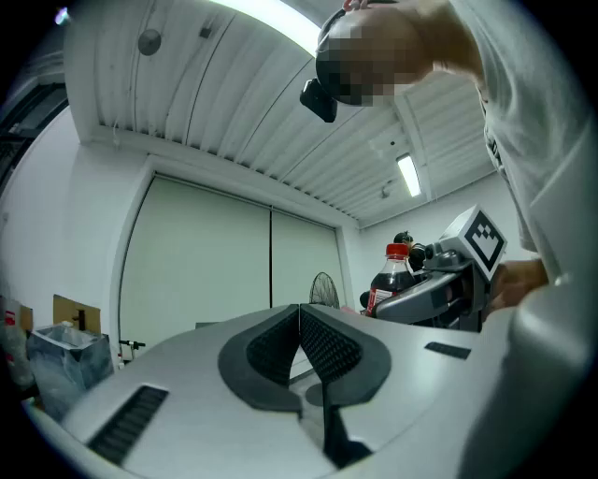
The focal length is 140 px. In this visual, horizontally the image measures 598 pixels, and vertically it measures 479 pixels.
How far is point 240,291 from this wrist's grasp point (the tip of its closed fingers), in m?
1.749

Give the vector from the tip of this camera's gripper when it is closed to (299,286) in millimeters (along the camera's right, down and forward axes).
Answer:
(-5, 717, 2058)

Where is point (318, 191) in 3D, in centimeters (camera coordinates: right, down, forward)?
(34.6, -86.0, 250.4)

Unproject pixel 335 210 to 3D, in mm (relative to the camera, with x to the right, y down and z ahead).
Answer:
(826, -615, 3098)

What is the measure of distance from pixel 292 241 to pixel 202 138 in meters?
1.950

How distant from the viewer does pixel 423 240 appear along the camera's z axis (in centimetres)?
252.7

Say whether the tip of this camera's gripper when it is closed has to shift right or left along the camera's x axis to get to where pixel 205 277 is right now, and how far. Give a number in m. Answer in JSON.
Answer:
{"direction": "left", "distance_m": 1.052}

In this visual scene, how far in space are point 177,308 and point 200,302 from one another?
24.4 centimetres

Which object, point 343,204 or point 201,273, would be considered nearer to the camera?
point 201,273

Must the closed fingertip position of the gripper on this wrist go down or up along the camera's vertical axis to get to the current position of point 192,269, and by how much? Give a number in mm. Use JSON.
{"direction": "down", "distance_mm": 292}

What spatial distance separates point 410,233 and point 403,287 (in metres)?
3.589

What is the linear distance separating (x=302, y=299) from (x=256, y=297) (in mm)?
769

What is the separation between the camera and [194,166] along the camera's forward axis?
54.23 inches

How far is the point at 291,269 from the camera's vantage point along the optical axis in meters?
2.172

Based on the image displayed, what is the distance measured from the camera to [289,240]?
231.4 cm

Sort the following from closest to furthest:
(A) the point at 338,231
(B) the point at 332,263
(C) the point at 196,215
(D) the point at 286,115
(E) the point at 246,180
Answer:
1. (D) the point at 286,115
2. (C) the point at 196,215
3. (E) the point at 246,180
4. (B) the point at 332,263
5. (A) the point at 338,231

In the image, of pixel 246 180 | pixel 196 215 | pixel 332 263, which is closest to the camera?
pixel 196 215

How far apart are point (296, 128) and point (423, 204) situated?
10.444ft

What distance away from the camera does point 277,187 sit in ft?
7.040

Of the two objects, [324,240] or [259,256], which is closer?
[259,256]

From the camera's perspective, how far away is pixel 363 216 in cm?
349.4

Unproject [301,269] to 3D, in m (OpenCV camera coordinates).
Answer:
(0.034, 0.525, 2.296)

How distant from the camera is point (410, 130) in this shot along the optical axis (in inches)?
46.28

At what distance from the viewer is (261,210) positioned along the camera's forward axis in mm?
2124

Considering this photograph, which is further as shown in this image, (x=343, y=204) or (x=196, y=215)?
(x=343, y=204)

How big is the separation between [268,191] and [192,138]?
123.5 cm

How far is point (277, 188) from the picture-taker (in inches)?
83.95
